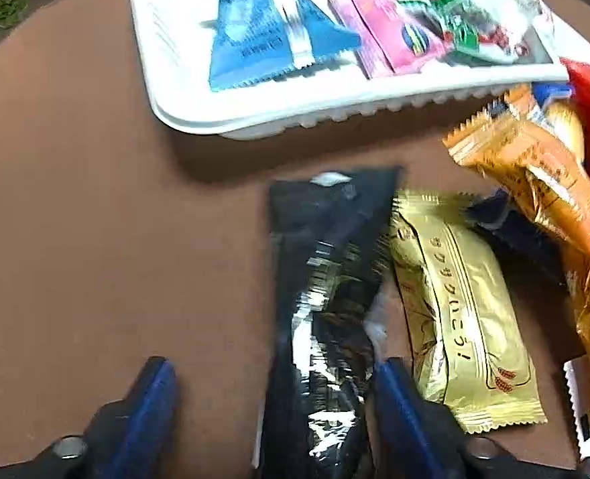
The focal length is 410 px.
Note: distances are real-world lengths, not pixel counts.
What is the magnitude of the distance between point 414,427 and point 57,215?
6.97 inches

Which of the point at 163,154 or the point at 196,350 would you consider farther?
the point at 163,154

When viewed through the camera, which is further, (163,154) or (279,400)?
(163,154)

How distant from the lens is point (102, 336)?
0.486 ft

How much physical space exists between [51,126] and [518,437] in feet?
0.933

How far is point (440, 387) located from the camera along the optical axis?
0.129m

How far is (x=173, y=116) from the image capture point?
157mm

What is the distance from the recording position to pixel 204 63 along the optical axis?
223 mm

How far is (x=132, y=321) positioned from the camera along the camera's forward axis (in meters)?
0.152

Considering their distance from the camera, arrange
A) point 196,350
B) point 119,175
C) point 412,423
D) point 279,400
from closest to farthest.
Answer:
point 412,423 < point 279,400 < point 196,350 < point 119,175

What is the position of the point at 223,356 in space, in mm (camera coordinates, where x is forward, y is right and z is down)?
(147, -26, 43)

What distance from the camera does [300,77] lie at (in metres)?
0.221

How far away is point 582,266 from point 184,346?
0.152 m

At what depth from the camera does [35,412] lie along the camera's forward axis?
13.0cm

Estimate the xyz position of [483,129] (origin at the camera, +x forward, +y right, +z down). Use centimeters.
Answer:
(14.0, 7.1, -4.2)

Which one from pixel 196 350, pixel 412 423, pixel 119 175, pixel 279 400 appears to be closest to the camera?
pixel 412 423

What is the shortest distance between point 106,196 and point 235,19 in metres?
0.121

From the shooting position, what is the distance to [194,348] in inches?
5.83

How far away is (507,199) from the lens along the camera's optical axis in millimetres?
154

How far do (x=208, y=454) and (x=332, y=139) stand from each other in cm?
15.2

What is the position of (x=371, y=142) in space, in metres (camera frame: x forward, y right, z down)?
(0.202, 0.038, -0.049)

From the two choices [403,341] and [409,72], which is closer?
[403,341]

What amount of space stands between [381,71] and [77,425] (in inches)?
8.84
